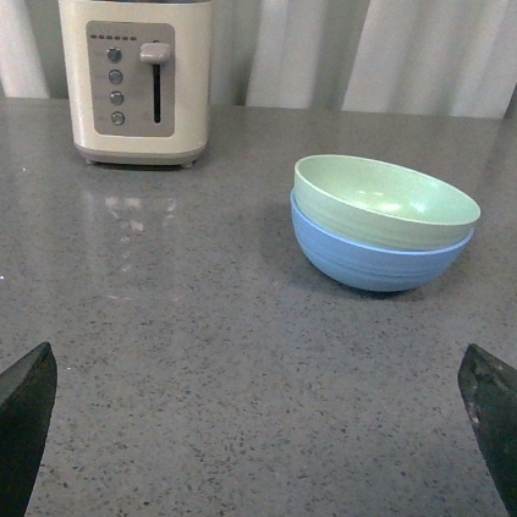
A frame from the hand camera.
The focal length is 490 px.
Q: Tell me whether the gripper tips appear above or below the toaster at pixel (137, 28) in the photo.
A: The gripper tips appear below the toaster at pixel (137, 28) in the photo.
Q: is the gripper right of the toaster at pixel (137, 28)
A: Yes
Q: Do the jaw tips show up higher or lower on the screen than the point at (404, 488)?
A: In the photo, the jaw tips appear higher than the point at (404, 488).
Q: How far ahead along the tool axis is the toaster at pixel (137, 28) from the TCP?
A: It's 0.433 metres.
